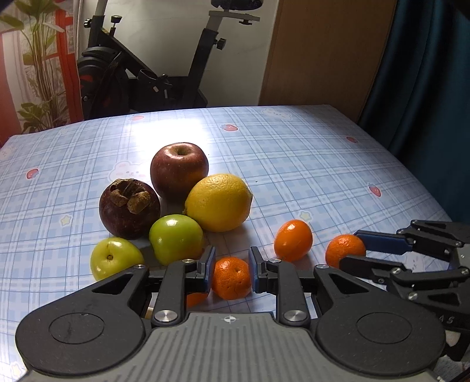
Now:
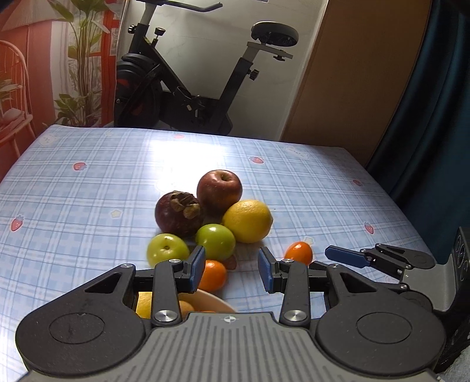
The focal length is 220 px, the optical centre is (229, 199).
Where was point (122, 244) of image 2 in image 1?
[72, 257]
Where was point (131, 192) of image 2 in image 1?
[82, 191]
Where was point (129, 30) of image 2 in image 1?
[85, 24]
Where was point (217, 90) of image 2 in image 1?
[185, 67]
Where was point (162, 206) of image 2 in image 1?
[103, 202]
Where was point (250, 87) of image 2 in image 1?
[220, 59]
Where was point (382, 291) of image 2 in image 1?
on the gripper
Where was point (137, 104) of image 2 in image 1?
[105, 97]
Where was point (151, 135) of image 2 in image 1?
[107, 123]
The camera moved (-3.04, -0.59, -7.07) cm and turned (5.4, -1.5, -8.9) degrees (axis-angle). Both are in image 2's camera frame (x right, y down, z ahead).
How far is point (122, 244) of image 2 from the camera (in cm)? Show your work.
Same point in image 1: (72, 257)
Lens distortion: too large to triangulate
Depth by eye ≈ 24.6 cm
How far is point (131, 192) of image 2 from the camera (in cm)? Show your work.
Same point in image 1: (82, 191)
Lens distortion: too large to triangulate
Depth by eye ≈ 31.2 cm
